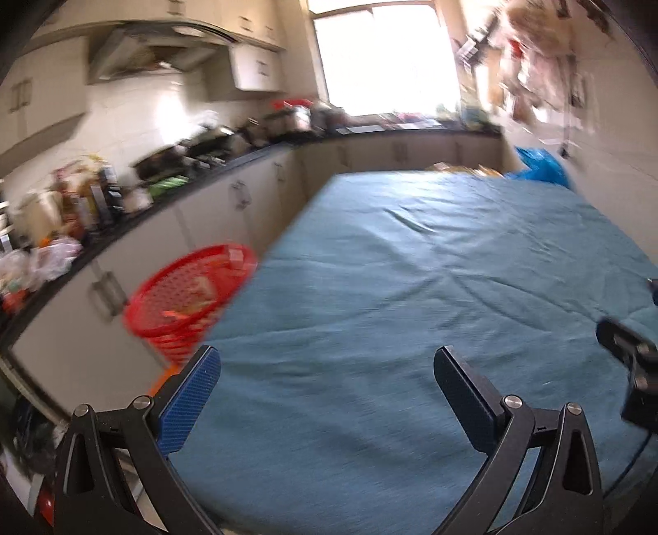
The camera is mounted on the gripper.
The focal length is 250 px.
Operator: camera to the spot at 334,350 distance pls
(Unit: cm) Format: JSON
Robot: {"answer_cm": 18.9}
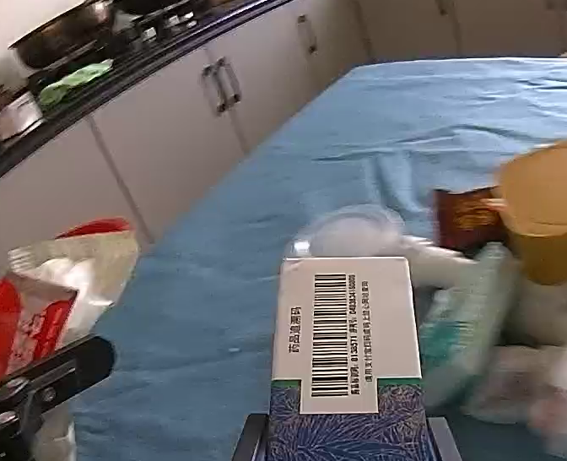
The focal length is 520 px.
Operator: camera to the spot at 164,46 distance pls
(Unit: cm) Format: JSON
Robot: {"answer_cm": 119.2}
